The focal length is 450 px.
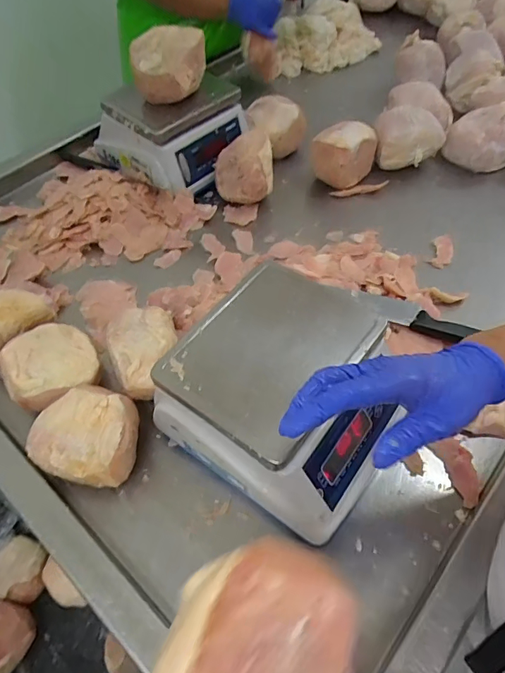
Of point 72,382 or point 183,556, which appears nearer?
point 183,556

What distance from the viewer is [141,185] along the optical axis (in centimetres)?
82.5

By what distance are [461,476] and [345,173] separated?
59.1cm

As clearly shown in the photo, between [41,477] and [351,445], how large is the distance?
35.6cm

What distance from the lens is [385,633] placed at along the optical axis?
43.7cm

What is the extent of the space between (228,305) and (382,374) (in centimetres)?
24.1

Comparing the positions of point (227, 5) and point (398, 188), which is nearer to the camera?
point (398, 188)

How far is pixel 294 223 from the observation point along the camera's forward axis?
2.712 feet

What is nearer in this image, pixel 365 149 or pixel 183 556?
pixel 183 556

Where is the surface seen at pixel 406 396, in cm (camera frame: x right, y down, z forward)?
(10.8, 4.2, 31.2)

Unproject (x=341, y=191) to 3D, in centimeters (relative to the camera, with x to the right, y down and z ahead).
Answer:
(17.5, -28.7, 88.2)

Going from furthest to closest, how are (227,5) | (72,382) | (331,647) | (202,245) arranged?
(227,5), (202,245), (72,382), (331,647)

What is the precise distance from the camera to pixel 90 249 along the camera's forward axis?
813 millimetres

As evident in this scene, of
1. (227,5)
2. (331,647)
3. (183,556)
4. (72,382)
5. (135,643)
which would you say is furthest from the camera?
(227,5)

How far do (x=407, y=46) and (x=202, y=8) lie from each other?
1.670 ft

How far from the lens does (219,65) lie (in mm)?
1262

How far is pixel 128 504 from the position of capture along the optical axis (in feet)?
1.756

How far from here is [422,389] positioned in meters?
0.311

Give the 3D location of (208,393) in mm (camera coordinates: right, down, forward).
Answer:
(-44, 58, 447)

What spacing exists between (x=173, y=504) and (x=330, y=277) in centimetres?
39.5

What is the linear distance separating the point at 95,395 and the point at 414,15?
1.599 m

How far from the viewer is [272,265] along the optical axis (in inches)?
21.46

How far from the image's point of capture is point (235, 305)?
0.514 m
